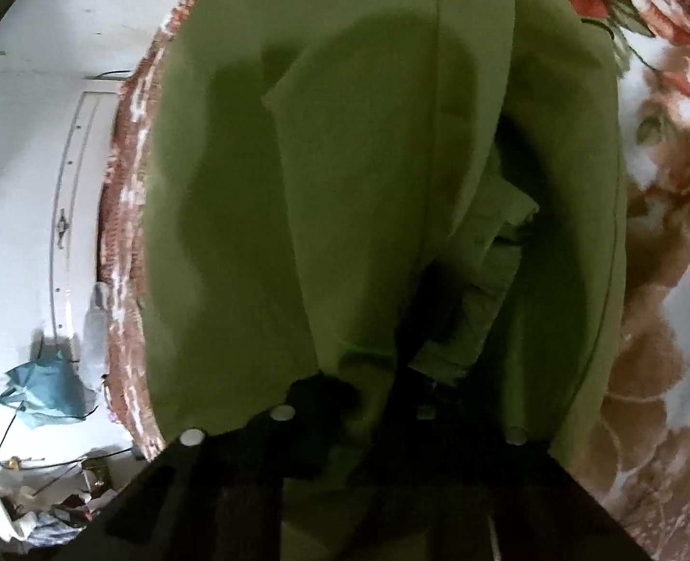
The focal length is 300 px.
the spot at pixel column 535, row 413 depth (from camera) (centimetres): 11.5
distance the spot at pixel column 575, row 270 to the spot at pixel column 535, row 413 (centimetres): 7.3
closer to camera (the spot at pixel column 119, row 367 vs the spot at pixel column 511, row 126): spot at pixel column 511, row 126
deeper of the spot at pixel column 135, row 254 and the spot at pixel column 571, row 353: spot at pixel column 135, row 254
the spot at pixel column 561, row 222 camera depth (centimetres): 10.6
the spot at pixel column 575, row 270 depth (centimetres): 10.3
